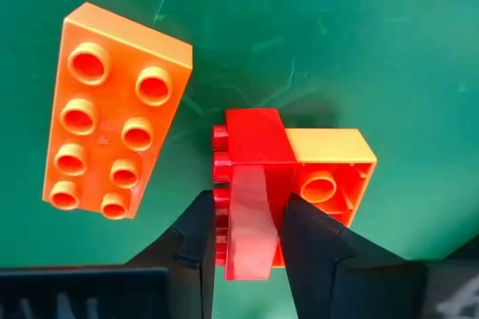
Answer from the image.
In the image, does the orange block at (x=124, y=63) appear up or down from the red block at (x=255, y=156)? Up.
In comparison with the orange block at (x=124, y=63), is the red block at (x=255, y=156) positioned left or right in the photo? Right.
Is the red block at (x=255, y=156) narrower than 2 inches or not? Yep.
